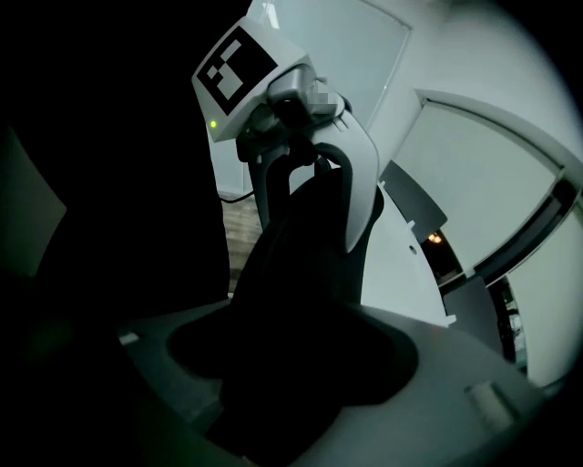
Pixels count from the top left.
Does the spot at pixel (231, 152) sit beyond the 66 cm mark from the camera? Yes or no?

Yes.

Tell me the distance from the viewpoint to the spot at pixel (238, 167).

144.9 cm.

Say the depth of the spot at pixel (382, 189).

112.4 cm.

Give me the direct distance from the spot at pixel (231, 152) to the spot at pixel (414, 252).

184.5 cm.

